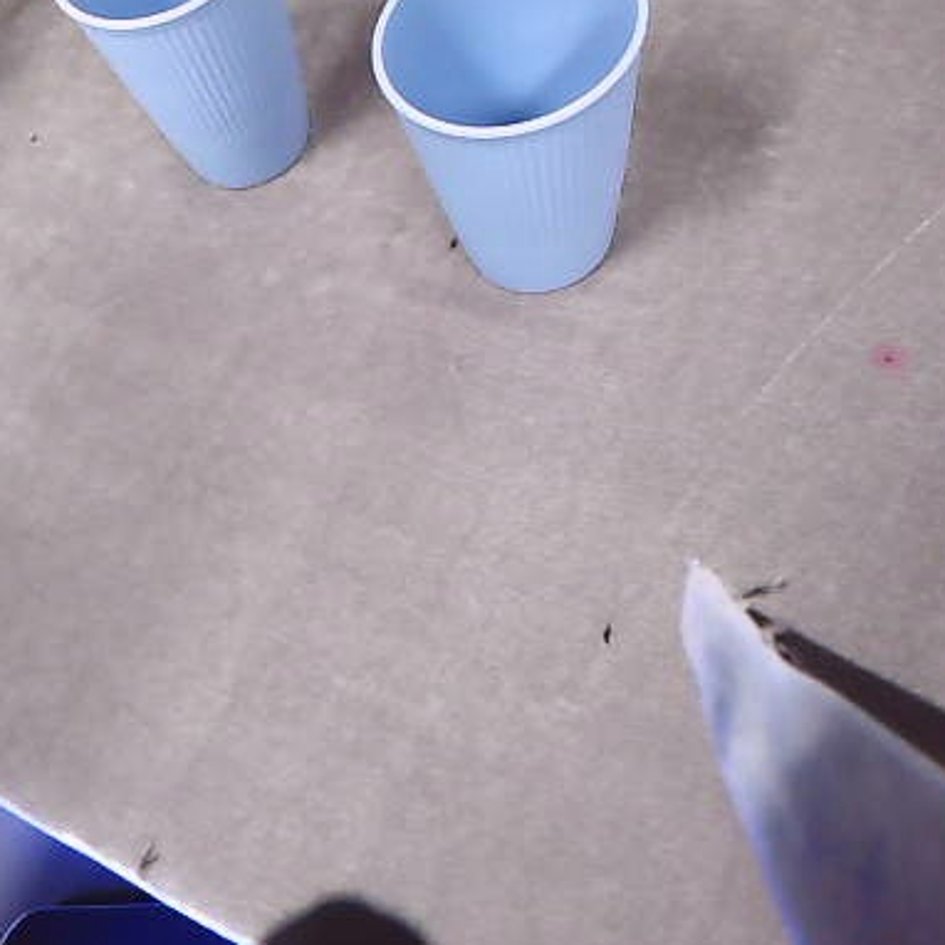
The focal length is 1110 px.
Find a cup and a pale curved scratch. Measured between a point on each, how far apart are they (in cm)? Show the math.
Cup: pixel (508, 45), depth ≈ 38.6 cm
Pale curved scratch: pixel (820, 332), depth ≈ 37.9 cm
Gap in the image plane ≈ 14.4 cm
Depth gap = 38.6 - 37.9 = 0.7 cm
Straight-line distance = √(gap in the image plane² + depth gap²) = √(14.4² + 0.7²) = 14.4 cm
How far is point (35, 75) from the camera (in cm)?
54.4
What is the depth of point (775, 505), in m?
0.358
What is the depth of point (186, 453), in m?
0.424
